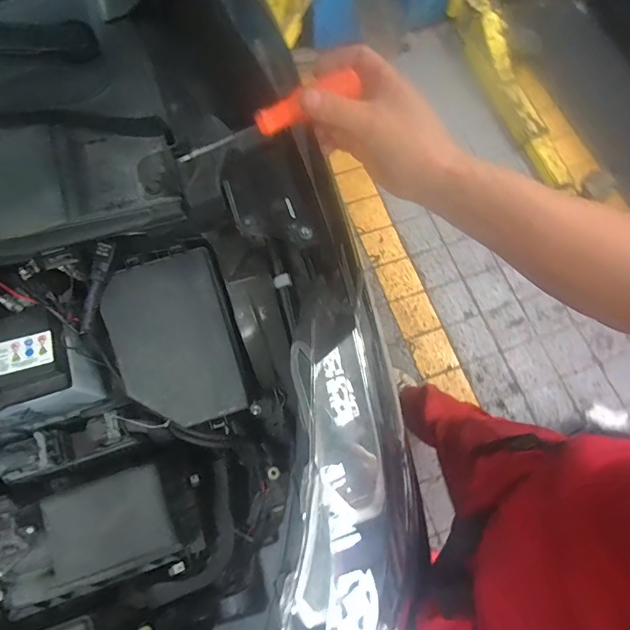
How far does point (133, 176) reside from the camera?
0.540 metres

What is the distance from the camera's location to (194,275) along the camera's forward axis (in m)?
0.572

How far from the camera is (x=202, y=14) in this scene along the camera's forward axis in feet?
1.881

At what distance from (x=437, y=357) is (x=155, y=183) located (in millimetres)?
1199

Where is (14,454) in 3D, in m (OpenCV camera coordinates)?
(-0.382, 0.177, 0.537)

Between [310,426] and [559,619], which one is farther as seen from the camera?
[310,426]

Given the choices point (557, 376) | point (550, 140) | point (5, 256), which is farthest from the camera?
point (550, 140)

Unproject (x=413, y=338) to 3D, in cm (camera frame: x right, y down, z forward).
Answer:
(35.7, 8.4, 153.0)

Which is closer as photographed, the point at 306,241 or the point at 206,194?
the point at 206,194

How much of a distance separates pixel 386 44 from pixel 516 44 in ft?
1.794

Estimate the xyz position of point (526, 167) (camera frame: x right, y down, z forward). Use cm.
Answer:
(87.2, -61.0, 174.6)

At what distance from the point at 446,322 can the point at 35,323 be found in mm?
1306

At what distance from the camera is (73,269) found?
1.810 ft

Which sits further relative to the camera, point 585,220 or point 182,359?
point 182,359

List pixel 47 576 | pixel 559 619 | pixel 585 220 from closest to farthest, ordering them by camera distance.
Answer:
pixel 559 619 < pixel 585 220 < pixel 47 576

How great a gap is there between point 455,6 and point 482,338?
137.6 centimetres

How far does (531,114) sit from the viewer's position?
1.688 meters

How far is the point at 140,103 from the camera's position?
532 mm

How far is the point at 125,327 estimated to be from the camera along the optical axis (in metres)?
0.553

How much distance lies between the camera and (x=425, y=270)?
5.304 ft

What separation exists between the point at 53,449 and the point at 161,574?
0.243 m

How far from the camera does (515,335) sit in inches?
59.08

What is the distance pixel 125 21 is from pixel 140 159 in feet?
0.497
